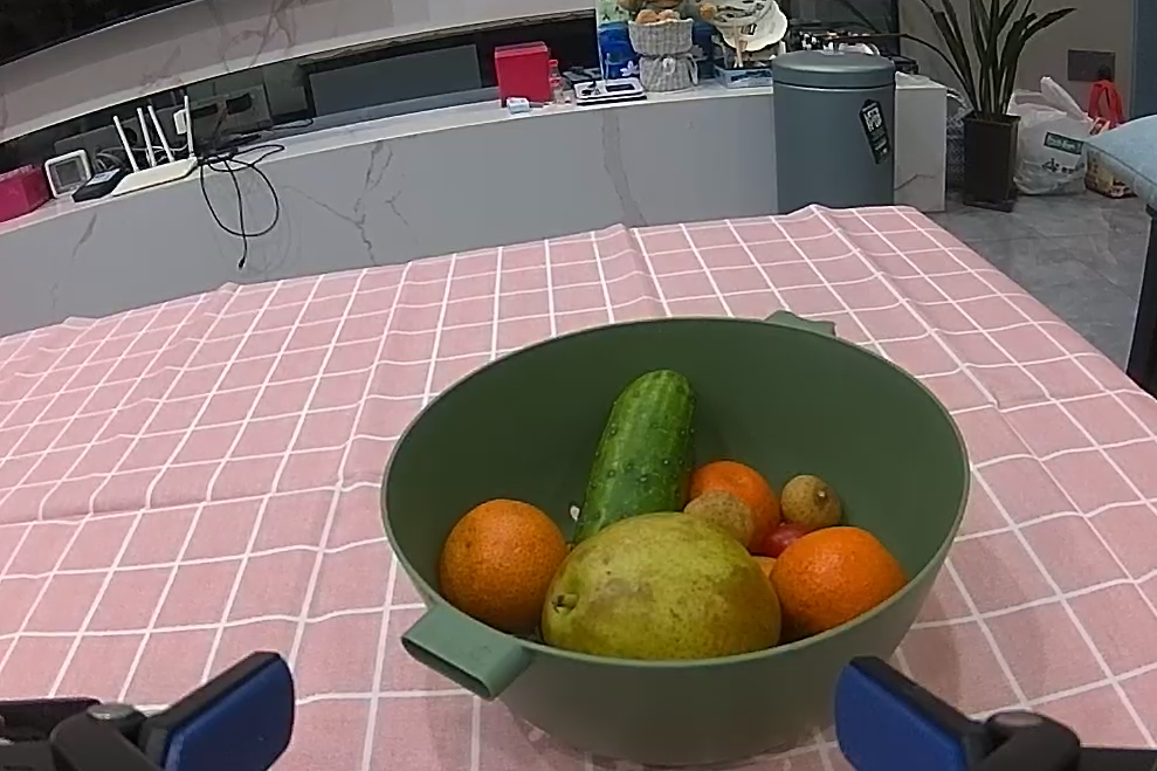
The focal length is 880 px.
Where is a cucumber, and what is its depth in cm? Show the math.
Location: (640, 454)
Edge pixels: (596, 448), (689, 473)
Span in the image = √((689 − 596)² + (473 − 448)²) = 96 px
Real span ≈ 3.5 cm
Depth = focal length × real span / span in the image = 880 × 3.5 / 96 = 32.1 cm
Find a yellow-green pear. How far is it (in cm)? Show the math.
Location: (659, 590)
Edge pixels: (549, 586), (773, 586)
Span in the image = 773 − 549 = 224 px
Real span ≈ 5.9 cm
Depth = focal length × real span / span in the image = 880 × 5.9 / 224 = 23.2 cm
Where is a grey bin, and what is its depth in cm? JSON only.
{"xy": [833, 130], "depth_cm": 148.8}
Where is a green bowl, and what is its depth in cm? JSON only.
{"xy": [827, 415], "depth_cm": 33.2}
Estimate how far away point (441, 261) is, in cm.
68.4
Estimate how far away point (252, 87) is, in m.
1.804
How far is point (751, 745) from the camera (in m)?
0.230
